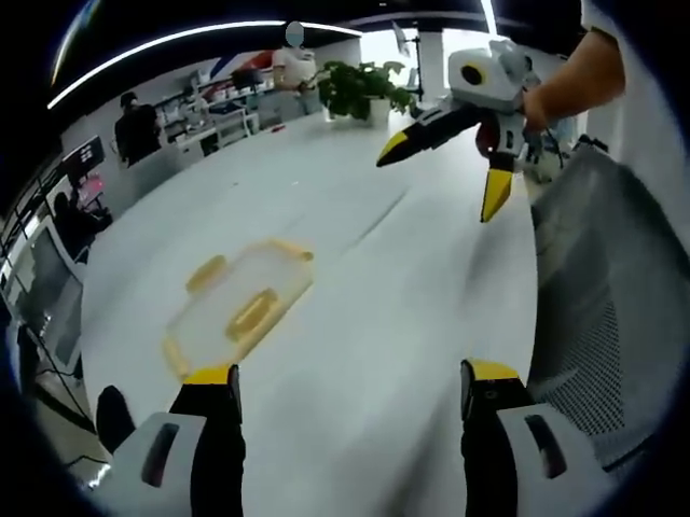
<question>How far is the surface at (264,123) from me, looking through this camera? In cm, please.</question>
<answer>The camera is 209 cm from the surface at (264,123).</answer>
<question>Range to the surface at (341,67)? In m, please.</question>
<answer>Its depth is about 0.63 m.</answer>
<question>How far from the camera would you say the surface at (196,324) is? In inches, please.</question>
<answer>Maybe 8 in.</answer>
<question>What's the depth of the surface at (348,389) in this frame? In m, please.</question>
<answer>The camera is 0.15 m from the surface at (348,389).</answer>
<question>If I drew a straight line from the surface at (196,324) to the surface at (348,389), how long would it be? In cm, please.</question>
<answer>roughly 18 cm</answer>
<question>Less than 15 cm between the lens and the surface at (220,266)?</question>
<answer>no</answer>
